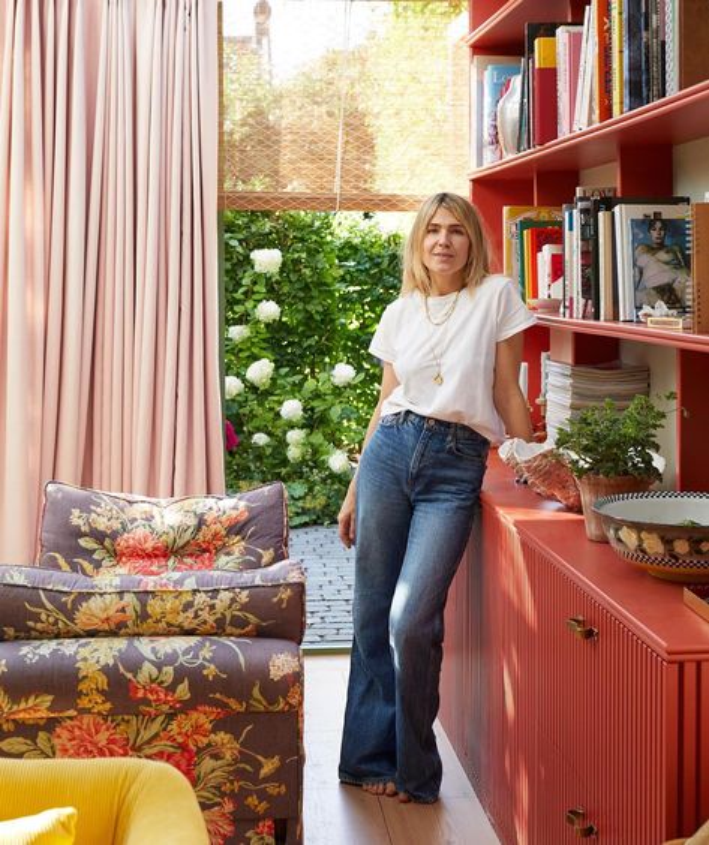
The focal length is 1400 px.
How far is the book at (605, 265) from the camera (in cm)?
317.8
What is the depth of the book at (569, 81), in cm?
354.5
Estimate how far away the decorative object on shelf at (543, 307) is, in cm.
379.3
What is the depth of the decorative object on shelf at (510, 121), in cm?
409.8
